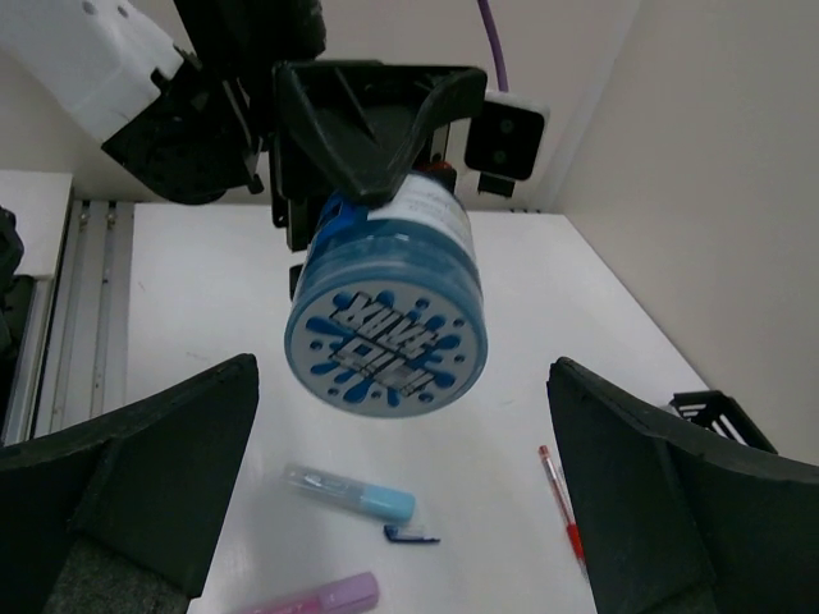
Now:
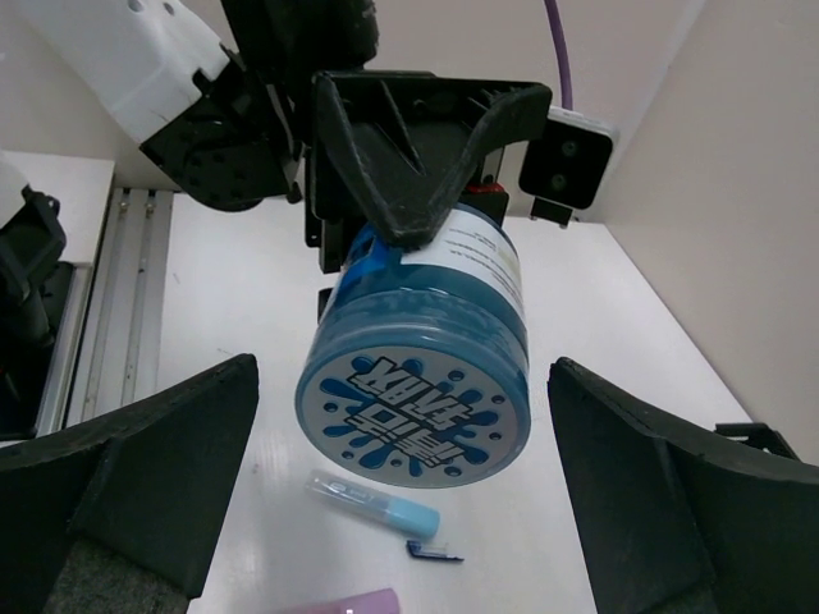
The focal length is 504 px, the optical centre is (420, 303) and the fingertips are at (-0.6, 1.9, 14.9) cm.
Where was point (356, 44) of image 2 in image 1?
[306, 39]
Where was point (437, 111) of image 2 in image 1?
[386, 94]
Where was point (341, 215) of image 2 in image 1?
[305, 195]
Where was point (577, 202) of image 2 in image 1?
[518, 174]
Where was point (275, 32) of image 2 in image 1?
[230, 29]
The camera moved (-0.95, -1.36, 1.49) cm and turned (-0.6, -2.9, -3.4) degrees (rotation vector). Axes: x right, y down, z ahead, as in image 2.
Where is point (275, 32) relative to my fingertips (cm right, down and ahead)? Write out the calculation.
In image 1: (230, 29)
Lens distortion: too large to triangulate
Depth by eye ≈ 24.1 cm
Right of the camera ≈ -7.0 cm
Down from the camera ≈ -13.1 cm
Offset = (right, down, depth) - fingertips = (-7.0, -13.1, 24.1) - (-0.6, 1.9, 14.9) = (-6.4, -15.0, 9.2) cm
Would the fingertips close on that exact spot? no
